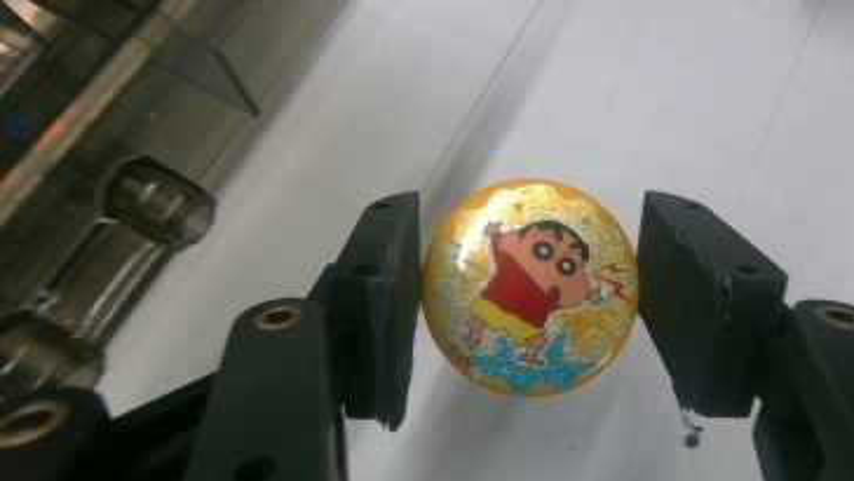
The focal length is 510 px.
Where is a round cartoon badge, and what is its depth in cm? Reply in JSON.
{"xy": [529, 299], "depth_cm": 9.3}
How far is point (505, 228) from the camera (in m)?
0.095
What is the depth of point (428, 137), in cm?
16.7
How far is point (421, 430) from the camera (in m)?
0.143
